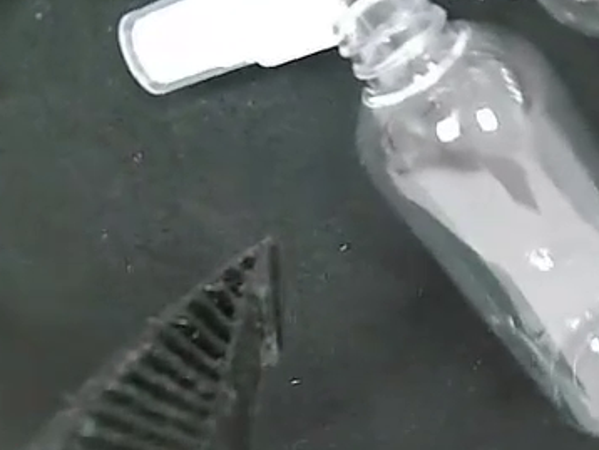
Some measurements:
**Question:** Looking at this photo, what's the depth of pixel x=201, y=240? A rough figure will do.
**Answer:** 19 cm.

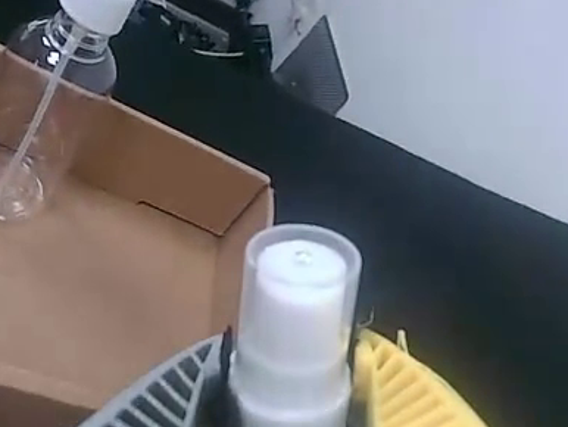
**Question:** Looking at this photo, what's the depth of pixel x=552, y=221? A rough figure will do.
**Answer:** 67 cm.

